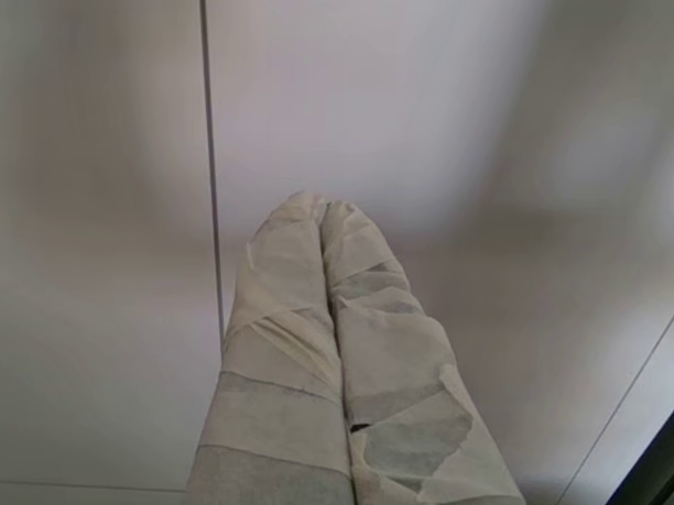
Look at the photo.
Estimate the distance from the camera to pixel (597,474). In inches, please. Format: JSON
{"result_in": 39.0}
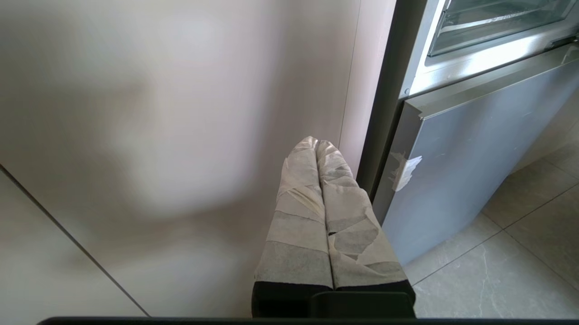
Estimate the distance from the camera to pixel (83,58). In inches, please. Format: JSON
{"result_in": 11.5}
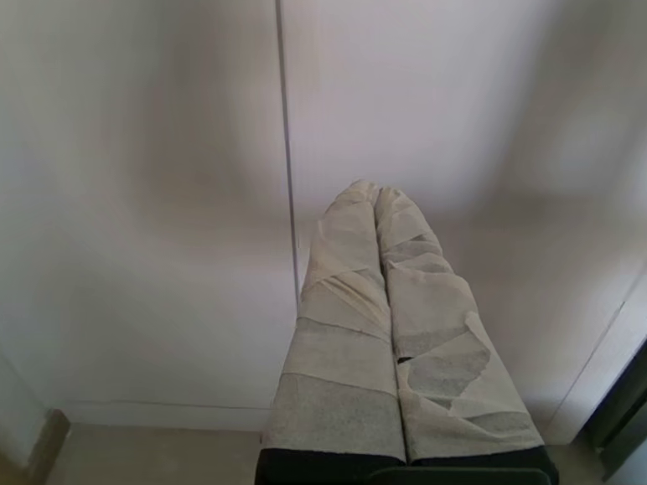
Estimate the distance from the camera to pixel (240,32). In inches, please. Format: JSON
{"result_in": 19.9}
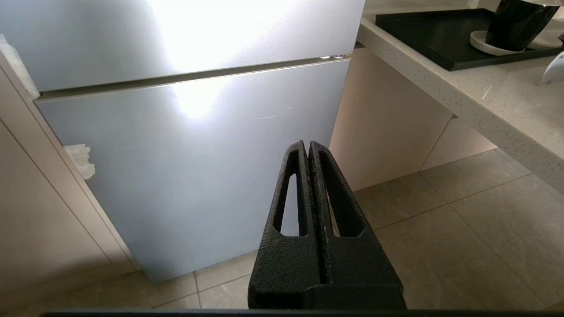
Estimate the distance from the camera to pixel (544,205). In inches, please. Format: JSON
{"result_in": 54.0}
